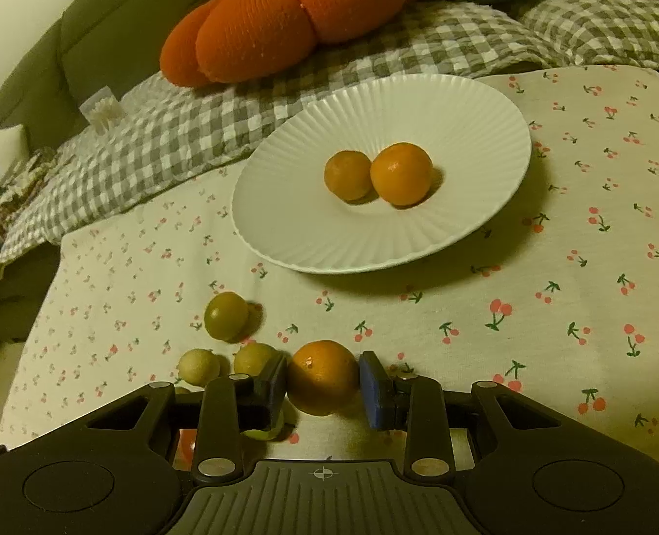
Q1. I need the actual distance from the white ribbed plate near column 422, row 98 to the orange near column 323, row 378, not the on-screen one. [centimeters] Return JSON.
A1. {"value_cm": 24.2}

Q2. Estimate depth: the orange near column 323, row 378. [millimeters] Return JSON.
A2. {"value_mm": 128}

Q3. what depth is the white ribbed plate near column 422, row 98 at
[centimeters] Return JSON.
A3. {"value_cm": 27.0}

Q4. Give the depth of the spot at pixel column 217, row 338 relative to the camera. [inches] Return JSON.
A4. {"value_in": 9.0}

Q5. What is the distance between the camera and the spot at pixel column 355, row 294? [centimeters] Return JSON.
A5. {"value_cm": 21.6}

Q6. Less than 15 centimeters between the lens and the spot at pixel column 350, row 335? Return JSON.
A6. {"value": false}

